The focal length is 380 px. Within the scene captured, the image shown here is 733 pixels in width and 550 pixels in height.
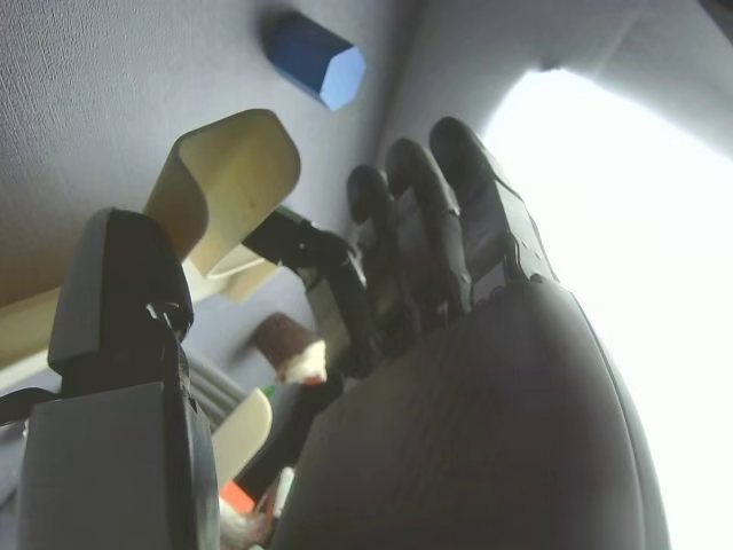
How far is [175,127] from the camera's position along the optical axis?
168 mm

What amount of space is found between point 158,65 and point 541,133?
0.694 ft

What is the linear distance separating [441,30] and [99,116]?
0.702 feet

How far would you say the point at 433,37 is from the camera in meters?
0.26

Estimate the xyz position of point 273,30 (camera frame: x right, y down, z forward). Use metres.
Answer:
(-0.056, -0.123, 0.176)

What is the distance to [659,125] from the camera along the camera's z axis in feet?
0.64

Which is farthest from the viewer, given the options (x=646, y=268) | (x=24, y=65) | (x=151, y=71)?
(x=646, y=268)

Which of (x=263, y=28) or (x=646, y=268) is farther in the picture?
(x=646, y=268)

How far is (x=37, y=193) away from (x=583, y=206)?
28.9cm

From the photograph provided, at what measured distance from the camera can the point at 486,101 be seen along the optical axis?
0.839 ft

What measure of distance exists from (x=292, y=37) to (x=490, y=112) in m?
0.14

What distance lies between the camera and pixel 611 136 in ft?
0.71

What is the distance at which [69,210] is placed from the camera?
151mm

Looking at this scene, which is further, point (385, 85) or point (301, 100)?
point (385, 85)

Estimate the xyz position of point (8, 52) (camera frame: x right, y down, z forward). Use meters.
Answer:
(-0.113, -0.071, 0.106)

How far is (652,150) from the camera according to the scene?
0.673ft

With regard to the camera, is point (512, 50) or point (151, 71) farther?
point (512, 50)

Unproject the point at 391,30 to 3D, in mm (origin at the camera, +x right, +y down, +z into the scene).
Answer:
(-1, -172, 247)

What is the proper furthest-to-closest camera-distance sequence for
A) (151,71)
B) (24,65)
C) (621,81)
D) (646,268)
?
(646,268) > (621,81) > (151,71) > (24,65)

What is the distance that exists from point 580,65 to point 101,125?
230 mm

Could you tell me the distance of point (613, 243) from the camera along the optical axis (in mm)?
259

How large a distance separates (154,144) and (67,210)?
0.04m

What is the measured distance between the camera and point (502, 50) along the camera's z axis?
231mm
